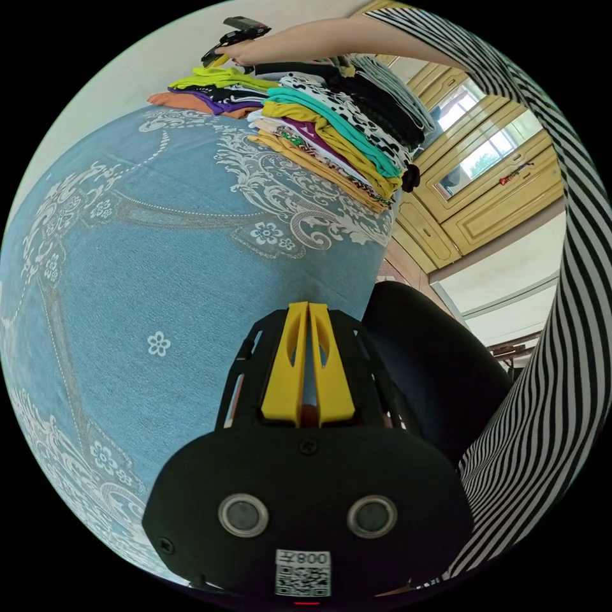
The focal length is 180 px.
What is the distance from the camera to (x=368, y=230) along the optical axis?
0.35 metres

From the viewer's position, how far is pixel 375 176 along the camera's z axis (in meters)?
0.31

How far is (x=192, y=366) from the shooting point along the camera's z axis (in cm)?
16.0

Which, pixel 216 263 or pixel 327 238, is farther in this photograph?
pixel 327 238

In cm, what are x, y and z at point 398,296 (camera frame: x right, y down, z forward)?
(15.5, -2.7, 28.6)

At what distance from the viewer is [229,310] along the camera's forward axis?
0.19 metres

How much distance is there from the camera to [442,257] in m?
1.55

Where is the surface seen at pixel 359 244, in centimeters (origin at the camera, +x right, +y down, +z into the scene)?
(9.7, -12.9, 31.9)

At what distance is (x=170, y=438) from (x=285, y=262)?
0.854 ft

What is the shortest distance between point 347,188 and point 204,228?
33.5 centimetres

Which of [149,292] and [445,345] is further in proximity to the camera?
[445,345]

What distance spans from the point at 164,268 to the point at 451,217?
6.351 ft

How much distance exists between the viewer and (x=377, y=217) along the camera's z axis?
383mm

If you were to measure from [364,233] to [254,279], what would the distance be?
0.25m

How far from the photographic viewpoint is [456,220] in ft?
3.78

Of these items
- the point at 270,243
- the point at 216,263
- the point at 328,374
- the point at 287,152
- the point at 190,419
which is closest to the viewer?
the point at 328,374

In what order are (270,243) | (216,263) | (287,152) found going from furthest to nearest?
(287,152), (270,243), (216,263)

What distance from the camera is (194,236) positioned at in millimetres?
201

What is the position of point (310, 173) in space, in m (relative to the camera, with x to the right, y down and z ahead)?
(0.007, -0.325, 0.348)

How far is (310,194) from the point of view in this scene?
320 mm

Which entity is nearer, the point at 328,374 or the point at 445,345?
the point at 328,374

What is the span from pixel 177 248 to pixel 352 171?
0.40 m

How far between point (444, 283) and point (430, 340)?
205.5 cm
